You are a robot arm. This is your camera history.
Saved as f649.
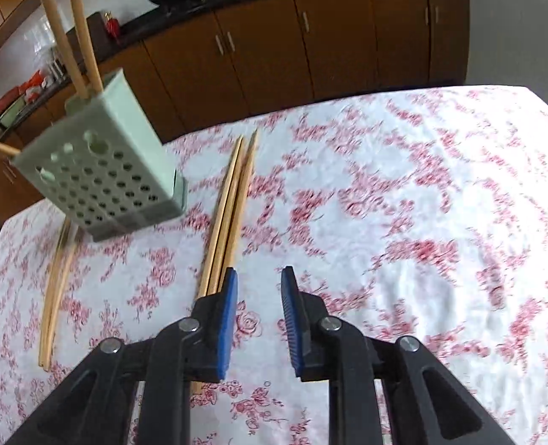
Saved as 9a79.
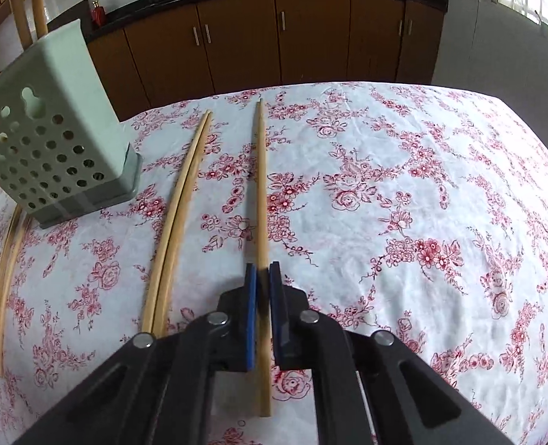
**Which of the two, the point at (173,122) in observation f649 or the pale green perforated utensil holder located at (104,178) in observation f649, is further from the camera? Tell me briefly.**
The point at (173,122) in observation f649 is deeper.

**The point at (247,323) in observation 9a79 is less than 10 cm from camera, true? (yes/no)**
Yes

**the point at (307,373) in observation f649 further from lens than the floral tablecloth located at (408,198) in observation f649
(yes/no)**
No

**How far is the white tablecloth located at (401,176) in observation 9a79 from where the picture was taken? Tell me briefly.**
Somewhere near 17.1 cm.

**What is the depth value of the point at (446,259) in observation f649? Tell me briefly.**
Estimated at 16.4 cm.

